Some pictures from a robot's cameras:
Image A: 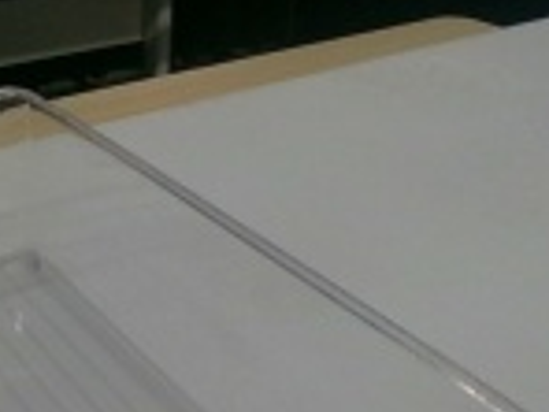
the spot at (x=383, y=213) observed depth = 42.5 cm
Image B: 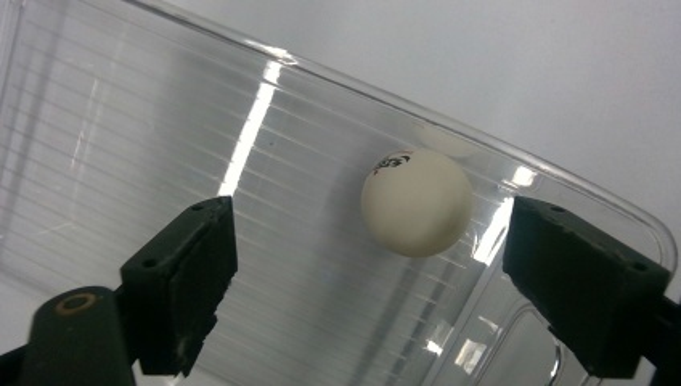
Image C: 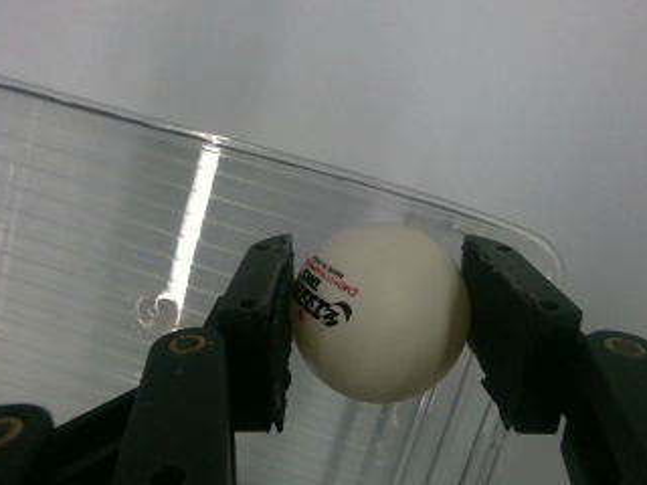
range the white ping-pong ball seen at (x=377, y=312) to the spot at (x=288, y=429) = 15.1 cm
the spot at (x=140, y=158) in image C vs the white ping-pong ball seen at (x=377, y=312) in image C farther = the spot at (x=140, y=158) in image C
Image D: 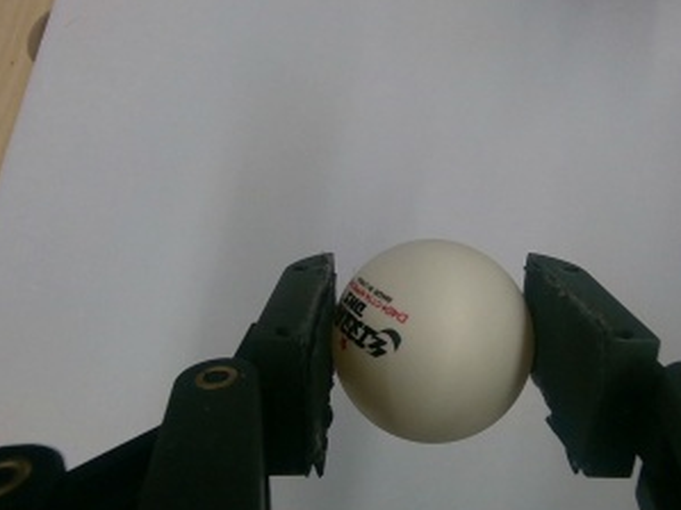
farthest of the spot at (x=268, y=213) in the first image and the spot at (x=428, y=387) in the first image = the spot at (x=268, y=213) in the first image
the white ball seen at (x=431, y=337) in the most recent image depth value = 7.4 cm
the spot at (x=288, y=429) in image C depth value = 20.4 cm
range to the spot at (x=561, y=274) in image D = 8.0 cm
